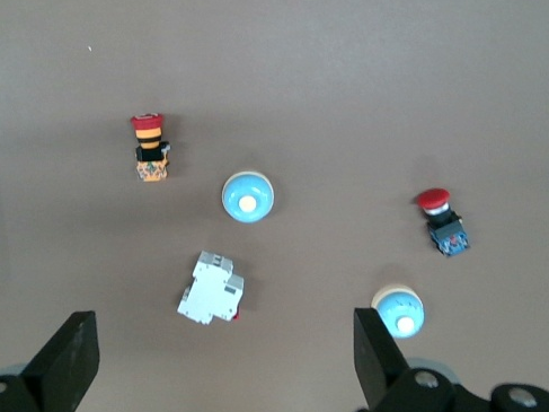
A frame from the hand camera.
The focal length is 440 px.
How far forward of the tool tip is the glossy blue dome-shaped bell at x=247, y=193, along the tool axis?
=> Approx. 34.9 centimeters.
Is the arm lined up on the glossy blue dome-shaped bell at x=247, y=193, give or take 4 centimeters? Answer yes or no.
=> Yes
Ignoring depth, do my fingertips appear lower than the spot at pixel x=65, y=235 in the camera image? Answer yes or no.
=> Yes.
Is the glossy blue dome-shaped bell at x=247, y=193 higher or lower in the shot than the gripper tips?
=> Higher.
